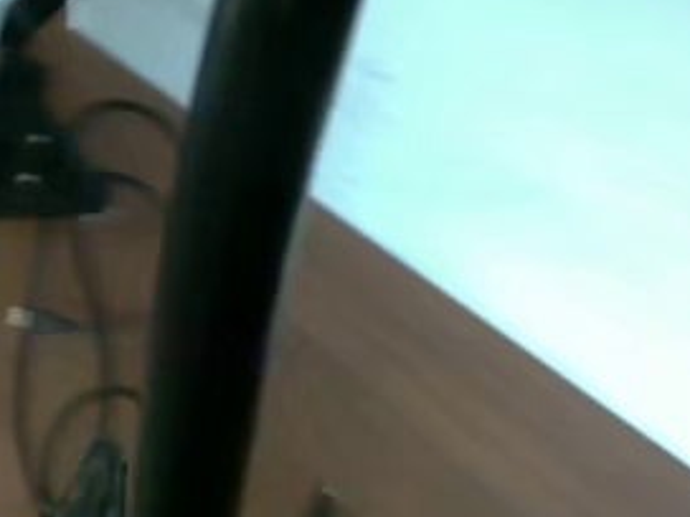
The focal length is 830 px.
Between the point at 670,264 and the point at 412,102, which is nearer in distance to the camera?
the point at 670,264

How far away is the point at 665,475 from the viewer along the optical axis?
73.6cm

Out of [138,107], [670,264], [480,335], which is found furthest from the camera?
[138,107]

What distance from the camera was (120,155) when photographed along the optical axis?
90.7 centimetres

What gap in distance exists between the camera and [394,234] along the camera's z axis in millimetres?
846

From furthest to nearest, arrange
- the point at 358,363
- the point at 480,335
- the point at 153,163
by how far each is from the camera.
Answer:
the point at 153,163
the point at 480,335
the point at 358,363

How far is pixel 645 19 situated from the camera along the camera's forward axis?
61.6 cm

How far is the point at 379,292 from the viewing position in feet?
2.700

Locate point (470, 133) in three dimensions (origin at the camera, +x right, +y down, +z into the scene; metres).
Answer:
(0.104, -0.109, 0.742)

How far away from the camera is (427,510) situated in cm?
65.4

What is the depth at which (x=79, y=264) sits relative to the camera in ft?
2.498

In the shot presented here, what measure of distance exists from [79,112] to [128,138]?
0.253ft

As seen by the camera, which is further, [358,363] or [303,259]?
[303,259]

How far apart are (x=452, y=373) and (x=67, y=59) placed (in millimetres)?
649

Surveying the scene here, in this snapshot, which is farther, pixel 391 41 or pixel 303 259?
pixel 303 259

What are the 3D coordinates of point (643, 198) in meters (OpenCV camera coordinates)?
(0.215, -0.047, 0.674)

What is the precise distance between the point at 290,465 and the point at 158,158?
1.355 ft

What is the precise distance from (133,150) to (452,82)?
15.04 inches

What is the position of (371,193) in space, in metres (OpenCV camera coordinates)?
(0.023, -0.065, 0.844)

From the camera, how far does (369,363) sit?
75.1 centimetres

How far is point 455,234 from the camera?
80.1 centimetres

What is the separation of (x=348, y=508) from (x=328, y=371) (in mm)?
130

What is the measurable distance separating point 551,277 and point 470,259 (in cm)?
7.6
